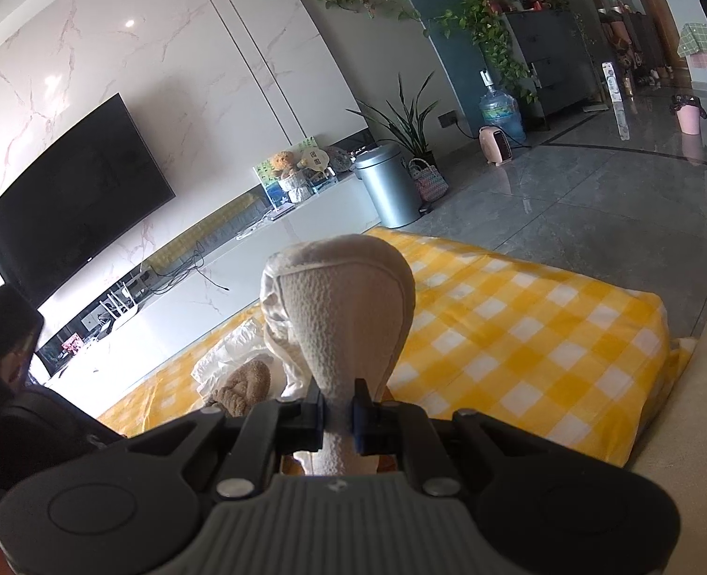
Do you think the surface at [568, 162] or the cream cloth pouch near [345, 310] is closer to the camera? the cream cloth pouch near [345, 310]
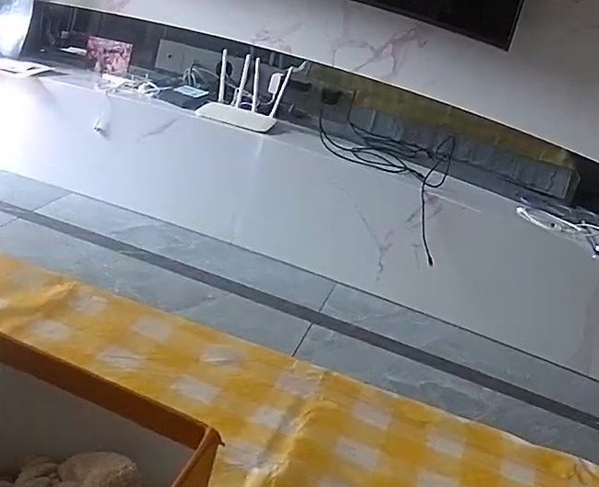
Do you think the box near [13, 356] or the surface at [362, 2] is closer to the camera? the box near [13, 356]
